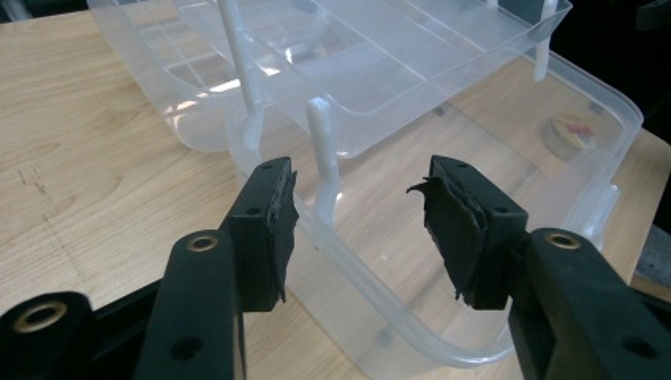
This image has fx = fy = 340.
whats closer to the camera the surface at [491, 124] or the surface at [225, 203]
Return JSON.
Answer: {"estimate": "surface at [225, 203]"}
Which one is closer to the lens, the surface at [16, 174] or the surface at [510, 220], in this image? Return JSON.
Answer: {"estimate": "surface at [510, 220]"}
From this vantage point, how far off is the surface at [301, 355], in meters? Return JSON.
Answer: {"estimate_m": 0.222}
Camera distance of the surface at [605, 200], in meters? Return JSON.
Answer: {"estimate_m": 0.221}
